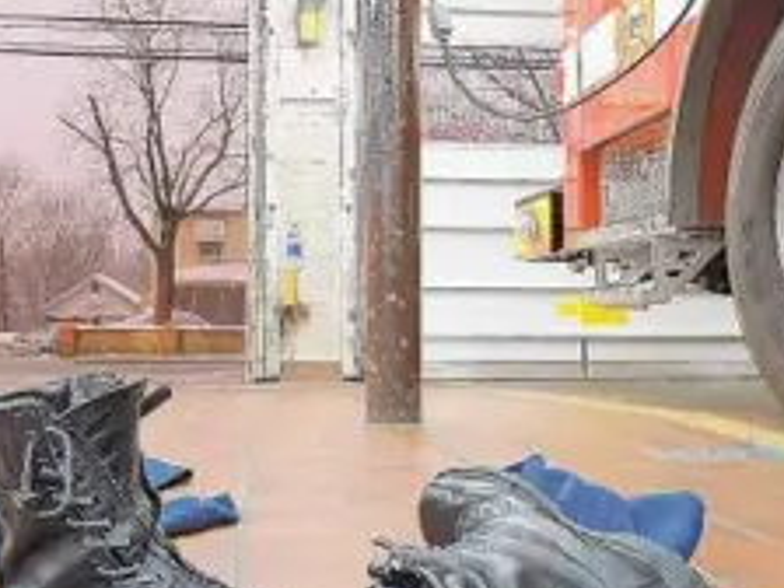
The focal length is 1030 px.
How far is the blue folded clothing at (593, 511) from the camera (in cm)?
158.4
